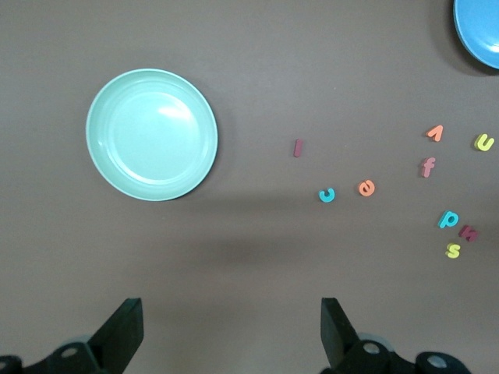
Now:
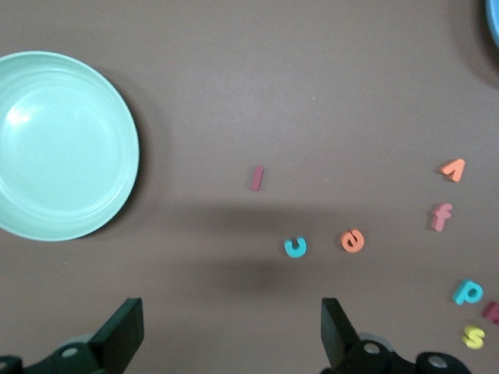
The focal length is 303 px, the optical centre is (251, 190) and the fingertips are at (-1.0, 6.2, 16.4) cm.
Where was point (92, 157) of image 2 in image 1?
[181, 141]
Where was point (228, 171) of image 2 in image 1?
[277, 144]
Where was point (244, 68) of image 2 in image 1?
[284, 70]
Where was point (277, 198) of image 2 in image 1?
[312, 161]
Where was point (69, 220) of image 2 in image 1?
[166, 186]
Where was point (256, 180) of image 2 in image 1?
[297, 150]
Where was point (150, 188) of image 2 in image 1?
[222, 160]
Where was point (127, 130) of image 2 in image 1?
[207, 120]
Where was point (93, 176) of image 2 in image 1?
[182, 154]
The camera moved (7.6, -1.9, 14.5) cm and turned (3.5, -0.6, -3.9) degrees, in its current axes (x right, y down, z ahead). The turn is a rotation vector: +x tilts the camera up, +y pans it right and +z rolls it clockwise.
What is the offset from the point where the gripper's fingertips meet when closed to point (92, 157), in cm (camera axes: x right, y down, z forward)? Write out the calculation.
In image 1: (181, 141)
Lens distortion: small
Corrected for the turn = (181, 141) rotated by (-3.5, 0.6, 3.9) degrees = (188, 155)
Shift in x = 188 - 92 = 96 px
Pixels from centre = 188 - 251 = -63 px
Depth = (focal length * move right - pixels from centre * move ahead) / shift = (303 * 7.6 - (-63) * 14.5) / 96 = (2302.8 - (-913.5)) / 96 = 3216.3 / 96 = 33.5 cm
Right of the camera: about -17.8 cm
Down from the camera: about -3.6 cm
Offset = (right, down, depth) - fingertips = (-17.8, -3.6, 33.5) - (-1.0, 6.2, 16.4) = (-16.8, -9.8, 17.1) cm
Between the fingers? no
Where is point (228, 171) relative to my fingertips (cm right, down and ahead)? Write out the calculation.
In image 1: (277, 144)
Lens distortion: small
Corrected for the turn = (277, 144) rotated by (-3.5, 0.6, 3.9) degrees = (282, 165)
Shift in x = 282 - 228 = 54 px
Pixels from centre = 282 - 251 = 31 px
Depth = (focal length * move right - pixels from centre * move ahead) / shift = (303 * 7.6 - 31 * 14.5) / 54 = (2302.8 - 449.5) / 54 = 1853.3 / 54 = 34.3 cm
Right of the camera = (x - centre x) * depth / focal length = (228 - 251) * 34.3 / 303 = -2.6 cm
Down from the camera = (y - centre y) * depth / focal length = (171 - 190) * 34.3 / 303 = -2.2 cm
Offset = (right, down, depth) - fingertips = (-2.6, -2.2, 34.3) - (-1.0, 6.2, 16.4) = (-1.6, -8.4, 17.9) cm
Between the fingers? no
